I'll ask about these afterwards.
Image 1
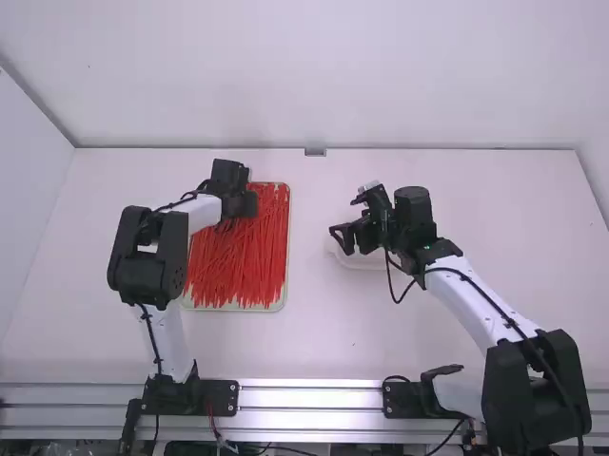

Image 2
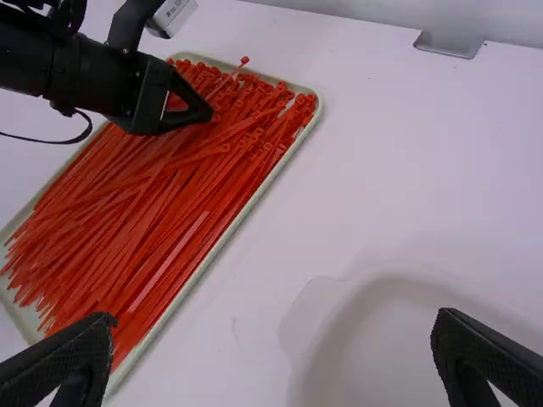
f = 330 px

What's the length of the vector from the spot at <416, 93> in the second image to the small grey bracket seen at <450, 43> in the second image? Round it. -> 3 in
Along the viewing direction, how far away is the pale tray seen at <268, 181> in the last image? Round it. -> 13 in
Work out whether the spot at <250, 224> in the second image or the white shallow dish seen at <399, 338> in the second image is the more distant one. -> the spot at <250, 224> in the second image
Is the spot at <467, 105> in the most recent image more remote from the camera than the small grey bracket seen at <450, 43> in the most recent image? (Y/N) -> N
